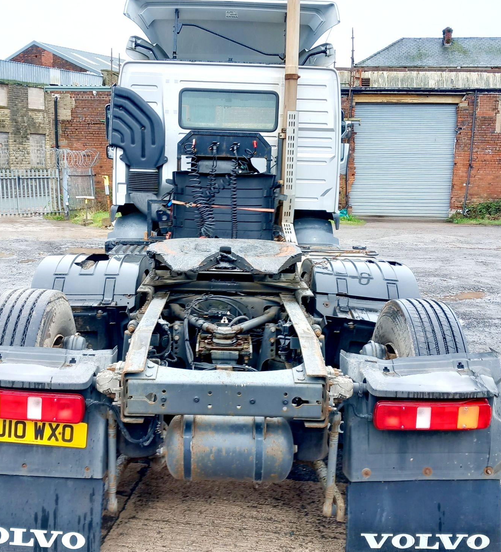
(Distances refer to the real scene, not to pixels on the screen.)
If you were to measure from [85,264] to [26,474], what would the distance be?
6.00ft

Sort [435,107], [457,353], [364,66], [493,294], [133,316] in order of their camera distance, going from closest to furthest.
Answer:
[457,353]
[133,316]
[493,294]
[435,107]
[364,66]

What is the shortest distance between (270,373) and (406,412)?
1.89 feet

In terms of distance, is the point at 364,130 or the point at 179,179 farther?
the point at 364,130

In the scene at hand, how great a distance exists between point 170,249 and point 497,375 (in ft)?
5.97

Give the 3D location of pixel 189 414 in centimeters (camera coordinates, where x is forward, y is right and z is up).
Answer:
(251, -24, -55)

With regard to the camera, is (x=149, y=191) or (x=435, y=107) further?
(x=435, y=107)

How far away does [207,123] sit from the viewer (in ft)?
19.3

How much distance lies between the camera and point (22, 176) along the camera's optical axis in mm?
20332

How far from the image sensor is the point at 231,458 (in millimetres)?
2585

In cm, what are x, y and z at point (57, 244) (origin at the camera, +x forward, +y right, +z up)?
(1326, -403, 65)

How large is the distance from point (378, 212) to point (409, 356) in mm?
18887

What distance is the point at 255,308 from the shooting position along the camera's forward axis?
362 cm

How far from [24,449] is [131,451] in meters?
0.46

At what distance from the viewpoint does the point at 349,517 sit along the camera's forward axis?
2759 millimetres

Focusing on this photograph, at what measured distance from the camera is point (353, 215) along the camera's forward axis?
21.4 metres

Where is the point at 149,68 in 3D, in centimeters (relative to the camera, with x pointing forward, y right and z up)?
(581, -92, 190)

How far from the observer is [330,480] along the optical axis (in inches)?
110

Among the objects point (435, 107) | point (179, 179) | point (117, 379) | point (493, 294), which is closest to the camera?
point (117, 379)

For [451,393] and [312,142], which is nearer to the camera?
[451,393]

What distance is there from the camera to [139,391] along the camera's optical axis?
97.8 inches

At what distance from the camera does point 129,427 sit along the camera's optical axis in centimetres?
283

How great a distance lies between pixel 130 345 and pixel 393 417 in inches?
45.7
